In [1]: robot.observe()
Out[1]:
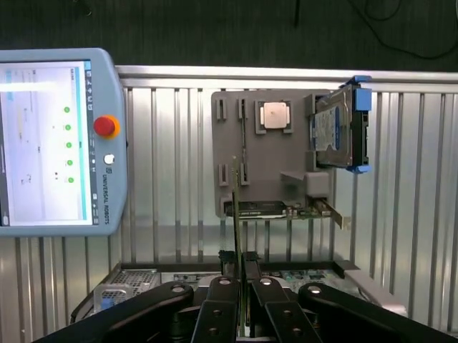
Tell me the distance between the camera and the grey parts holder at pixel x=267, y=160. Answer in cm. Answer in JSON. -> {"answer_cm": 48.4}
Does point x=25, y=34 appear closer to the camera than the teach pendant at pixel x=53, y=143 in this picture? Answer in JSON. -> {"answer": false}
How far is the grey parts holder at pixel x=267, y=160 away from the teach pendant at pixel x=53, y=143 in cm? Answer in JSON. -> {"answer_cm": 34.8}
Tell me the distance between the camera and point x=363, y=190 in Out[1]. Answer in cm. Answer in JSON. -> {"answer_cm": 50.9}
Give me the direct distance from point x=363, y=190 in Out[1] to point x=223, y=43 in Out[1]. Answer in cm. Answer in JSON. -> {"answer_cm": 102.8}
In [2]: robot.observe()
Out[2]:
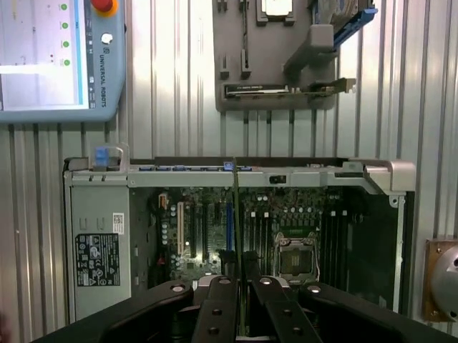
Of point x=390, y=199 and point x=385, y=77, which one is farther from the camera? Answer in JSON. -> {"answer": "point x=385, y=77"}
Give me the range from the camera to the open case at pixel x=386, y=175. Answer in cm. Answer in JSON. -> {"answer_cm": 33.6}
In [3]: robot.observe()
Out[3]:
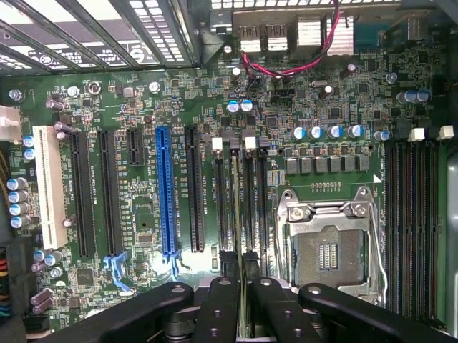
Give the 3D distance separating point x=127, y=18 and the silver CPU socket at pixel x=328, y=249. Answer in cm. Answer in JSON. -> {"answer_cm": 19.1}
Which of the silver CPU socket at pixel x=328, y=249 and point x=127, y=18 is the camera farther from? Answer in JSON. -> {"answer": "silver CPU socket at pixel x=328, y=249"}
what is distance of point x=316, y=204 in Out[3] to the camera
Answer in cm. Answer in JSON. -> {"answer_cm": 20.5}
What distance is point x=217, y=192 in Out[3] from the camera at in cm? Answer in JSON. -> {"answer_cm": 20.4}
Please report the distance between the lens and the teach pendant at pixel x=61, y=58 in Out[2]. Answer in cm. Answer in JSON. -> {"answer_cm": 43.3}
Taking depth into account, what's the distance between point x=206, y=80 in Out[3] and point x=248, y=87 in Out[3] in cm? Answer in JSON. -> {"answer_cm": 3.0}
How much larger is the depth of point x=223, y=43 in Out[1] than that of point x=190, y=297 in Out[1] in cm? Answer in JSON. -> {"answer_cm": 117.8}
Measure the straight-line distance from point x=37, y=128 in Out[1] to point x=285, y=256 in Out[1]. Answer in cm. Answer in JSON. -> {"answer_cm": 46.7}
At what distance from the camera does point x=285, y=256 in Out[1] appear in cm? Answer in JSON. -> {"answer_cm": 51.0}
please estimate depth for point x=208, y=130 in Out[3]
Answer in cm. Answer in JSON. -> {"answer_cm": 20.3}
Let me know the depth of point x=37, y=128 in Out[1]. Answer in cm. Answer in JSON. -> {"answer_cm": 44.2}
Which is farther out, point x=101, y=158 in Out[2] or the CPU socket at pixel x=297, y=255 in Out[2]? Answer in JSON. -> {"answer": "CPU socket at pixel x=297, y=255 in Out[2]"}
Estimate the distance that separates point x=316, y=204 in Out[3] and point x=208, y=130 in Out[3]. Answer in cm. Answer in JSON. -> {"answer_cm": 9.4}
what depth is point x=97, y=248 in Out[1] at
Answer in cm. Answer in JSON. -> {"answer_cm": 48.8}
